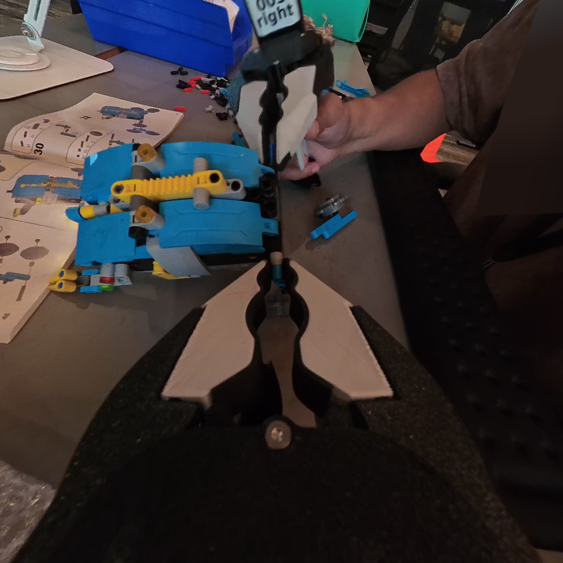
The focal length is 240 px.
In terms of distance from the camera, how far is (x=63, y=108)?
31.0 centimetres

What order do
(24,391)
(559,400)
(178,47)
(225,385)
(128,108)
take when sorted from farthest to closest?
(178,47) → (128,108) → (559,400) → (24,391) → (225,385)

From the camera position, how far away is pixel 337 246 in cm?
26.6

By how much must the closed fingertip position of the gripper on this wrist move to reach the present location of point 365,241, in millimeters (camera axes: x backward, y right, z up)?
(-129, 100, 33)

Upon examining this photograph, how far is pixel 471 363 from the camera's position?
186mm

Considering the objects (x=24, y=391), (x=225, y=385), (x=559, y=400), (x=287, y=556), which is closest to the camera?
(x=287, y=556)

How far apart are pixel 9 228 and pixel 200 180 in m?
0.188

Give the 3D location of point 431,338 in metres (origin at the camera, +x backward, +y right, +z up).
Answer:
(-0.196, 0.124, -0.047)

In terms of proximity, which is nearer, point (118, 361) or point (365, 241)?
point (118, 361)

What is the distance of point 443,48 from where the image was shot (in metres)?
1.104

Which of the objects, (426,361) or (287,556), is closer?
(287,556)

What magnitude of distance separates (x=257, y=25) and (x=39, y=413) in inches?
13.01

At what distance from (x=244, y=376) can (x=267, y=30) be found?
291 millimetres

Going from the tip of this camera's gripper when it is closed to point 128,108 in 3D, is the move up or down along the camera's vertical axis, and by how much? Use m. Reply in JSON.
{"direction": "up", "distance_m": 0.236}

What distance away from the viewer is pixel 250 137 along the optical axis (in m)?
0.168

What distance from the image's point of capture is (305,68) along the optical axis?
7.34 inches

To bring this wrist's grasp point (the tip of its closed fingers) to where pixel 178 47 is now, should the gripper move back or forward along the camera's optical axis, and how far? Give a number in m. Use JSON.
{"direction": "forward", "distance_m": 0.309}

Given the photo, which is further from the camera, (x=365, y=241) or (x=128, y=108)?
(x=128, y=108)

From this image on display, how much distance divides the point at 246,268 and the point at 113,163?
0.120 metres

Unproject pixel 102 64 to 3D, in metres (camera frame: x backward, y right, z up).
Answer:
(-0.405, -0.307, 0.373)

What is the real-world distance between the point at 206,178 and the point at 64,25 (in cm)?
72.3

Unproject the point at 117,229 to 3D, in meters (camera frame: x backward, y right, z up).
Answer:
(-0.126, -0.088, 0.028)

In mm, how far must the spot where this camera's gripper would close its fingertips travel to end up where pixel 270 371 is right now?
82

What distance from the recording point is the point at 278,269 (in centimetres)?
13.7

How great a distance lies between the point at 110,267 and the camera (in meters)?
0.147

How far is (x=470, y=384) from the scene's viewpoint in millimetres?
175
